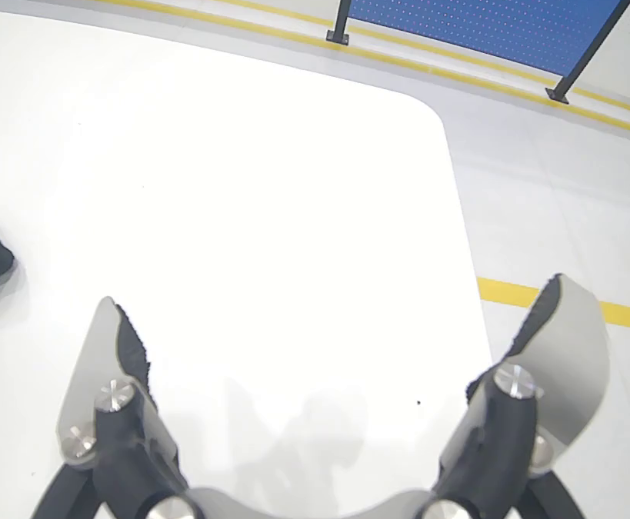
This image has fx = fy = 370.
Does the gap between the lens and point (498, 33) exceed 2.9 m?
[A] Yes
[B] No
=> B
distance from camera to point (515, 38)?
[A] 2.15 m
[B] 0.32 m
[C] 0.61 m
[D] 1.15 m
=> A
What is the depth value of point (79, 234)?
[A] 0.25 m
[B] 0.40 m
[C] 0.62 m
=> A
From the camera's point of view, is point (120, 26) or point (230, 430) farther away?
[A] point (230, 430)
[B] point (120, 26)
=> B
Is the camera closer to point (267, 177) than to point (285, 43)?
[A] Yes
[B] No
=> A
